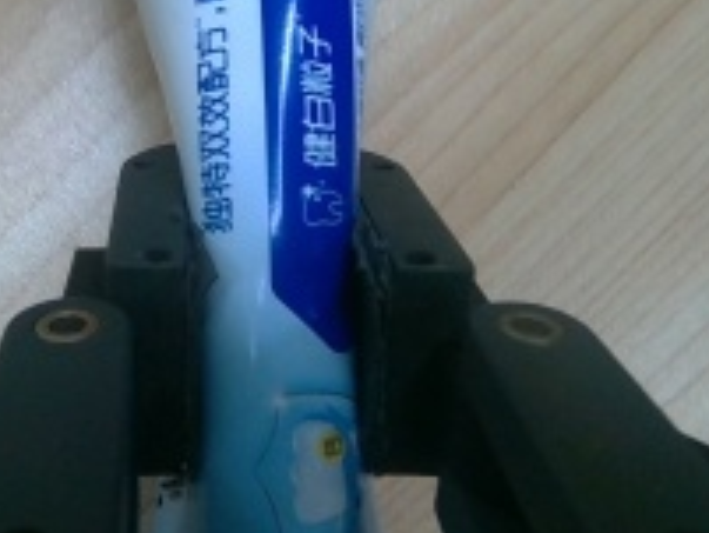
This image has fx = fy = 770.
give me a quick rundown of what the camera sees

Two dark gripper fingers close in from either side on a white and blue tube with Chinese text and a small tooth icon. Behind it is a light wood-grain surface. The view is close up and slightly blurry.

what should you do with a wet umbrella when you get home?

leave it open to dry

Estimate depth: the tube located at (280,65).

Depth: 85 millimetres.

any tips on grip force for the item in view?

grip gently so it doesn't get squeezed out

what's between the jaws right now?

a toothpaste tube

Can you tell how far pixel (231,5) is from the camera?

That's 84 millimetres.

